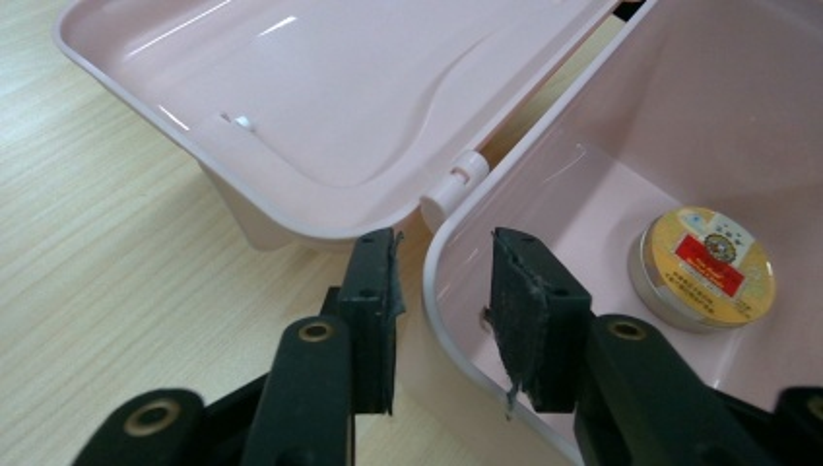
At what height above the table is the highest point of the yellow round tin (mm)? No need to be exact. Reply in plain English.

Its top is 30 millimetres up.

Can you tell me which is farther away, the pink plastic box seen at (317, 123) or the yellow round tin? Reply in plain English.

That's the yellow round tin.

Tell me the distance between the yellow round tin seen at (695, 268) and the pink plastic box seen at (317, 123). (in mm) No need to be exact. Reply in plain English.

Looks like 211 millimetres.

